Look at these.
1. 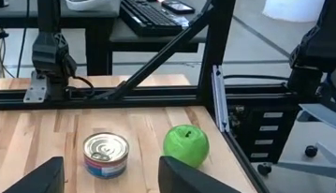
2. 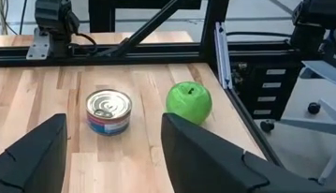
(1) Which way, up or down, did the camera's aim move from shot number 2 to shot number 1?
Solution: up
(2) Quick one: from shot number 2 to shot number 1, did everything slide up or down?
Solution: down
